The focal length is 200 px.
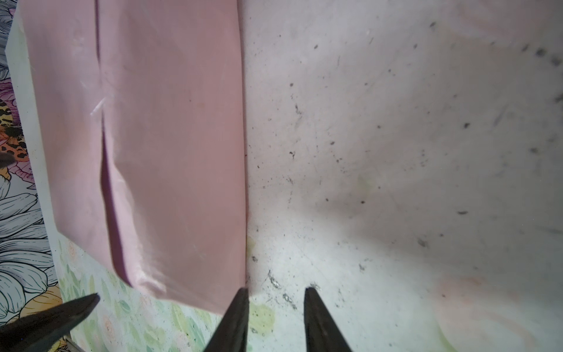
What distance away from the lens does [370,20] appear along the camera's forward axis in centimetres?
10.0

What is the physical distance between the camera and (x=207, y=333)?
205 mm

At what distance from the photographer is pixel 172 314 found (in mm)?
237

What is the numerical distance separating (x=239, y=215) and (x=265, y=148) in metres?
0.050

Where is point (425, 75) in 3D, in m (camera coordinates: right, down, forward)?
(0.070, -0.049, 0.092)

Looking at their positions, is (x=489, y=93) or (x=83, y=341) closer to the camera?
(x=489, y=93)

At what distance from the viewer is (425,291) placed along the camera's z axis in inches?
4.06

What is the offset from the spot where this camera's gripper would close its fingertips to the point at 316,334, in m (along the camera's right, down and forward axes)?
(0.015, -0.004, -0.028)

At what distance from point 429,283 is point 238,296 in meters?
0.097

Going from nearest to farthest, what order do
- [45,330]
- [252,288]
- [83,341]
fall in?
[45,330]
[252,288]
[83,341]

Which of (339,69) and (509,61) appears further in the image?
(339,69)

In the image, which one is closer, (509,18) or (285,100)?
(509,18)

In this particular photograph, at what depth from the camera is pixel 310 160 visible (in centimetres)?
12.6

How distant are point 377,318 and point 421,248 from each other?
48 mm

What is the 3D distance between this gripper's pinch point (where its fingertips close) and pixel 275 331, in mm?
86

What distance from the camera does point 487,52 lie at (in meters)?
0.082

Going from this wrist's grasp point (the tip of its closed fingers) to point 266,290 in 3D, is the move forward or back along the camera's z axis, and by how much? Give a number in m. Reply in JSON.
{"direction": "forward", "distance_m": 0.063}

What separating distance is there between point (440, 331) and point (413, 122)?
102mm

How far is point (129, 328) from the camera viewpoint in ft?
1.014

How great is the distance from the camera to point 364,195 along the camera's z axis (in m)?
0.112

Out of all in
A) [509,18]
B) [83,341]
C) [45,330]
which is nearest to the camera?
[509,18]

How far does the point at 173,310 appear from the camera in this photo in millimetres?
234

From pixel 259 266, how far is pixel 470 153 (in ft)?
0.466

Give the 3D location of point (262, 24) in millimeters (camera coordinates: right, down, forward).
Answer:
(-9, -100, 130)

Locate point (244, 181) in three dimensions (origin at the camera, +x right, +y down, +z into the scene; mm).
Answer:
(-25, -4, 152)

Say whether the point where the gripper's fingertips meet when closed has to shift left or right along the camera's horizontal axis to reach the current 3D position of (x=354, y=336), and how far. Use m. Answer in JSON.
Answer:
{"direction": "right", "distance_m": 0.051}

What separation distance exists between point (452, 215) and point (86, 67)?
7.15 inches
